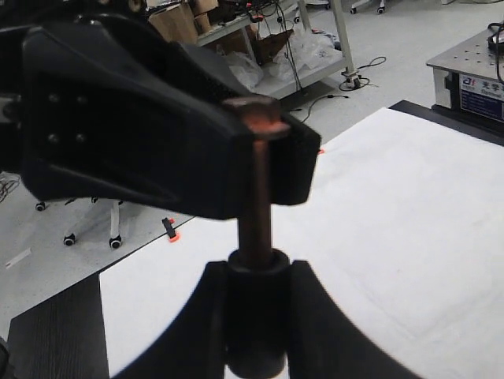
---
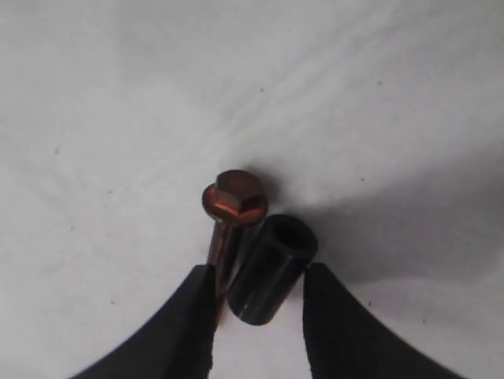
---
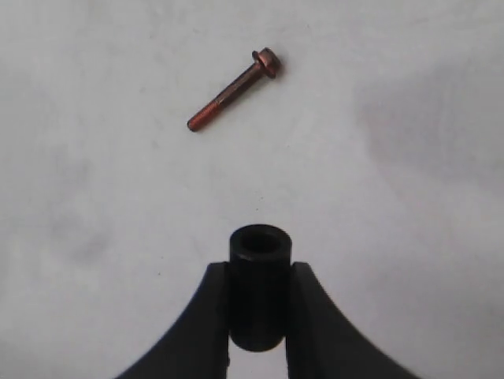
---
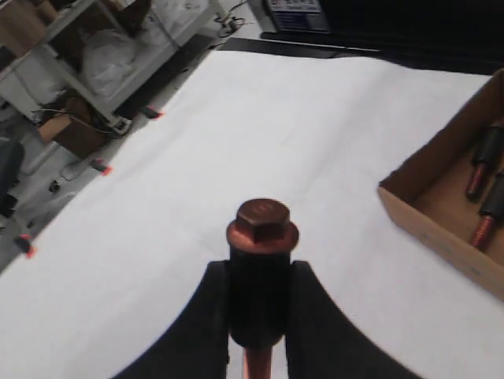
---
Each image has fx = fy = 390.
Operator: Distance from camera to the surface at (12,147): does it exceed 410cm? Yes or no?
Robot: No
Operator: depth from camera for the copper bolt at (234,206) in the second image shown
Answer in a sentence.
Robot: The camera is separated from the copper bolt at (234,206) in the second image shown by 10.9cm.
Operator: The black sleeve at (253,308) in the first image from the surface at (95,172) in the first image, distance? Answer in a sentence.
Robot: Between the black sleeve at (253,308) in the first image and the surface at (95,172) in the first image, the distance is 5.7cm.
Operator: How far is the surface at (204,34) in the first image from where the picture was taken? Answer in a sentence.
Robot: The photo places the surface at (204,34) in the first image at a depth of 197.9cm.
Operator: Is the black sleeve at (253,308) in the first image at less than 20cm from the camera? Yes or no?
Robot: Yes
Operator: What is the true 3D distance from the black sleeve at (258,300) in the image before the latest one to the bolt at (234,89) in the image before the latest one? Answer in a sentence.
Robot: A straight line from the black sleeve at (258,300) in the image before the latest one to the bolt at (234,89) in the image before the latest one would be 14.9cm long.
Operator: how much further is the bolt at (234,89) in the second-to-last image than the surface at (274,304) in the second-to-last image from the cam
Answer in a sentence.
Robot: Relative to the surface at (274,304) in the second-to-last image, the bolt at (234,89) in the second-to-last image is further back by 12.2cm.
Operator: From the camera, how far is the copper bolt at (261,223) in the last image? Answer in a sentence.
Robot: From the look of it, the copper bolt at (261,223) in the last image is 9.8cm from the camera.
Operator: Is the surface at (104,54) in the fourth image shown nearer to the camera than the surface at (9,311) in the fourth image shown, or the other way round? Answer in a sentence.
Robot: Of the surface at (104,54) in the fourth image shown and the surface at (9,311) in the fourth image shown, the one nearer the lens is the surface at (9,311) in the fourth image shown.
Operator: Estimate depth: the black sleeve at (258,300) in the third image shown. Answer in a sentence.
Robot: The camera sees the black sleeve at (258,300) in the third image shown at a depth of 10.4cm.
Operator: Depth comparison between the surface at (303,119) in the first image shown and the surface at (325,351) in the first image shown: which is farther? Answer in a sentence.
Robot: Of the two, the surface at (303,119) in the first image shown and the surface at (325,351) in the first image shown, the farther is the surface at (303,119) in the first image shown.
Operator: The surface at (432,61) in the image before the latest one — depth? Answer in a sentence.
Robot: The photo places the surface at (432,61) in the image before the latest one at a depth of 20.3cm.
